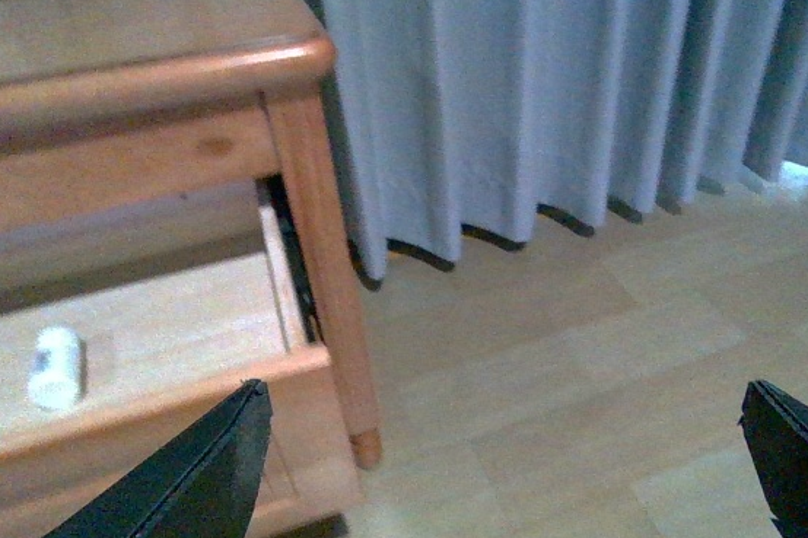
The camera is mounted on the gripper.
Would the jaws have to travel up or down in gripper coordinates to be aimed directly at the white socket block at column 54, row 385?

Down

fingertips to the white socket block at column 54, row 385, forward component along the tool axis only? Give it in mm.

226 mm

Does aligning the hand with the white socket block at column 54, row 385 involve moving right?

No

